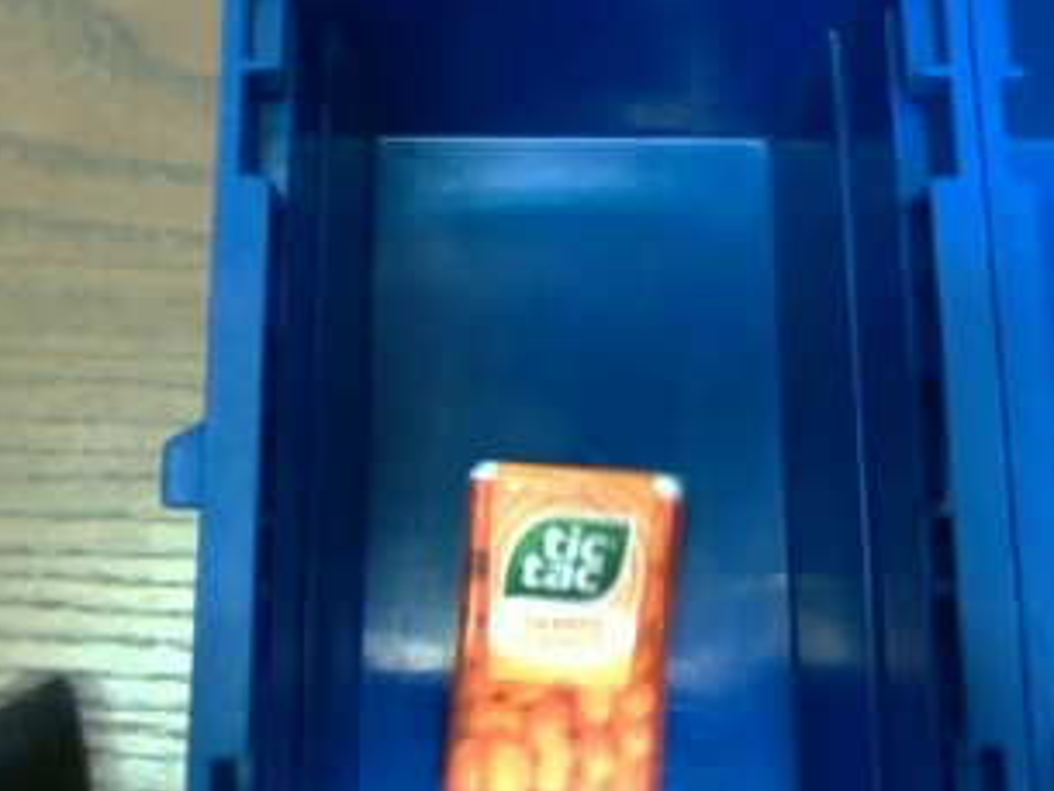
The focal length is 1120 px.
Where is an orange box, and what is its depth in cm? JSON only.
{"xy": [592, 602], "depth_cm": 17.5}
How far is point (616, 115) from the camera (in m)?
0.220
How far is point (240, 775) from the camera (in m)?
0.130
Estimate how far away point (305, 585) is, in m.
0.160
